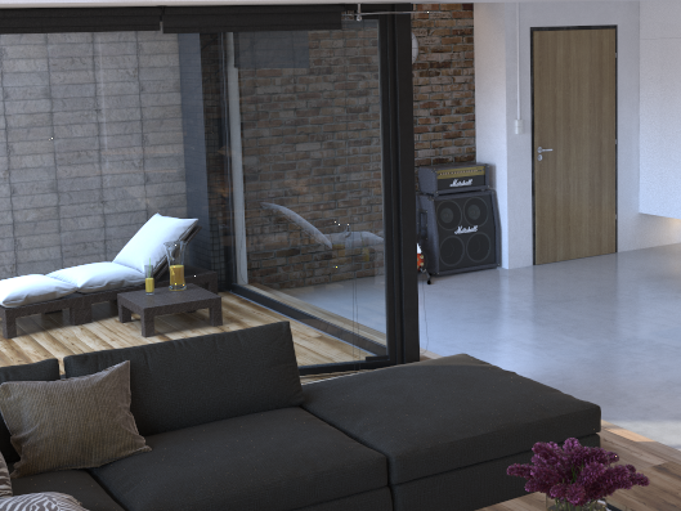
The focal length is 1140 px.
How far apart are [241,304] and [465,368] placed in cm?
168

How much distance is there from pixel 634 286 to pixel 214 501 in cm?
611

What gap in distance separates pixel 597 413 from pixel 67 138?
122 inches

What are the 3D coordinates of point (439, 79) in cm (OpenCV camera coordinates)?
(88, -157, 1007)

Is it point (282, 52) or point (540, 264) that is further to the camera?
point (540, 264)

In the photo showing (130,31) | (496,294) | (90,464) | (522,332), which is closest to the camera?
(90,464)

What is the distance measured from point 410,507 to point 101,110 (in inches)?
113

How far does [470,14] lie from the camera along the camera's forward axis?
10.1m

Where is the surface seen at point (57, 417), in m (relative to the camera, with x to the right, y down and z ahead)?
(-1.01, 0.58, 4.13)

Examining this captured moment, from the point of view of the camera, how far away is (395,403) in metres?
4.71

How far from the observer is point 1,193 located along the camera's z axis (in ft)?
19.7

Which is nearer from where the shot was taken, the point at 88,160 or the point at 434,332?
the point at 88,160

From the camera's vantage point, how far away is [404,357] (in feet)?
21.6

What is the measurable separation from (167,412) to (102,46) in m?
2.34

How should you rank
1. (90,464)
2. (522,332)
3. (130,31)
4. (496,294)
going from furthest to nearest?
(496,294) > (522,332) > (130,31) > (90,464)

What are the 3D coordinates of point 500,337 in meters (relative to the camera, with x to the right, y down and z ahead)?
(1.10, 0.56, 7.87)

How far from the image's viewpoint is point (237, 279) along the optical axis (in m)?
6.35

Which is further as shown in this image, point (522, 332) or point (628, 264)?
point (628, 264)

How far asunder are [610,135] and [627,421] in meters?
4.92

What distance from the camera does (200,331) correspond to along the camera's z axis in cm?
635

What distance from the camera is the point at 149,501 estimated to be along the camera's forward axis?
152 inches

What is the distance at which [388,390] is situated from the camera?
488 cm

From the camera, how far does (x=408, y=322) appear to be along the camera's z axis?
258 inches
